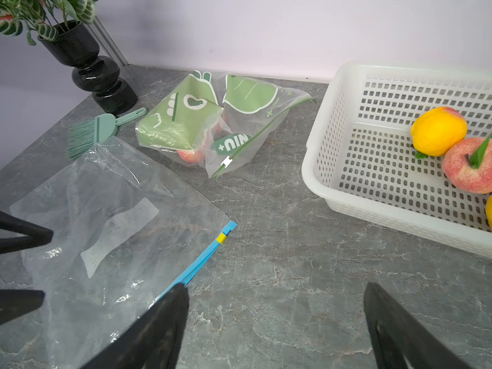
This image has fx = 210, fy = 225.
> Relative to the white basket at pixel (345,128), is the camera's pointing error a rightward one?
no
> Suppose the white basket at pixel (345,128) gets nudged to the left in the picture; would it end up more centred?
yes
